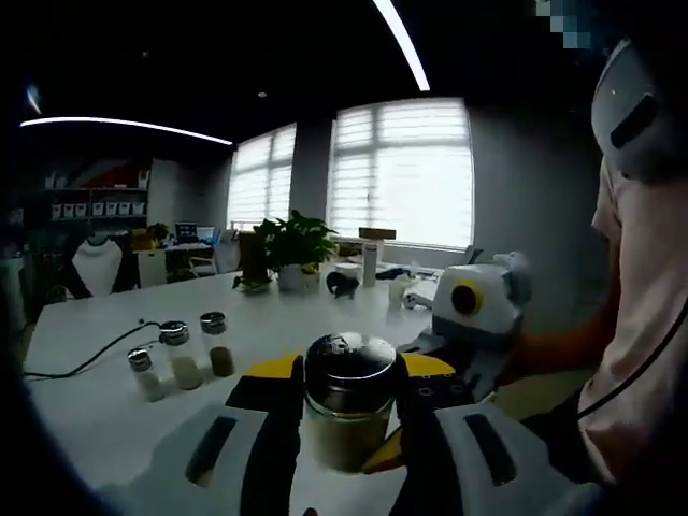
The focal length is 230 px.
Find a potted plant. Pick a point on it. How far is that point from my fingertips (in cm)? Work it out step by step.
Where the fingertips would meet: pixel (346, 343), depth ≈ 12.4 cm
Potted plant: pixel (297, 244), depth ≈ 96.7 cm
Ahead = object depth - fingertip depth = 96.7 - 12.4 = 84.3 cm
Right of the fingertips ≈ -23.2 cm
Down from the fingertips ≈ -10.0 cm
Total distance = √(ahead² + right² + down²) = √(84.3² + (-23.2)² + (-10.0)²) = 88.0 cm
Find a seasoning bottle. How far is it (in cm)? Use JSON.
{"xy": [173, 330], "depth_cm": 27.4}
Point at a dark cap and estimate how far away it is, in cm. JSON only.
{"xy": [349, 366], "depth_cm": 9.1}
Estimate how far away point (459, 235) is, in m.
2.132
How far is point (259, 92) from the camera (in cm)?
193.4
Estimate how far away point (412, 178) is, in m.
2.307
